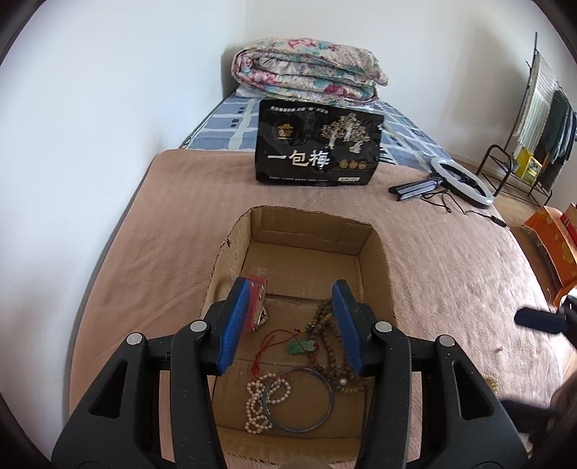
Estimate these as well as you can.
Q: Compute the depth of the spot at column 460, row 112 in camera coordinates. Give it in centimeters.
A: About 127.2 centimeters
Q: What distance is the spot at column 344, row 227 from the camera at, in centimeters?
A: About 27.3 centimeters
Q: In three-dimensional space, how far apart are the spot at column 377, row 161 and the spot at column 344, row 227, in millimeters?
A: About 207 millimeters
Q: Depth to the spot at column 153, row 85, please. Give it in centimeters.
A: About 33.4 centimeters
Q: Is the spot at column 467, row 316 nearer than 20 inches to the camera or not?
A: Yes
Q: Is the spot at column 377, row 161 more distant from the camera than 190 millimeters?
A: Yes
